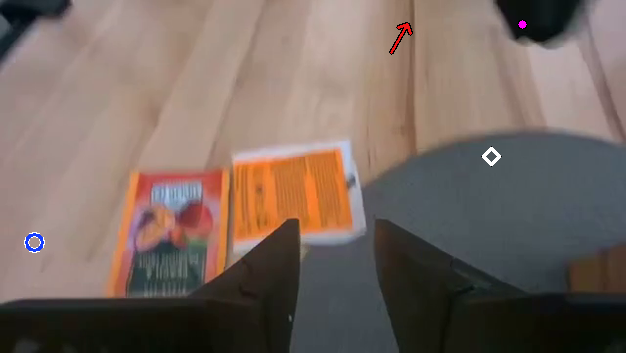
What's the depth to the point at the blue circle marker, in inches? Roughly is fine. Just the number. 7
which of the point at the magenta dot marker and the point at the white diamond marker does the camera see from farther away point at the white diamond marker
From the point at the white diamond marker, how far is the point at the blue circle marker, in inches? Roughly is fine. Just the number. 11
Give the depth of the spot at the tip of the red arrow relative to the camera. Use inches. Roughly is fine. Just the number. 11
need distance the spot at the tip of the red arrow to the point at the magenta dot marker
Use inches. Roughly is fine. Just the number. 7
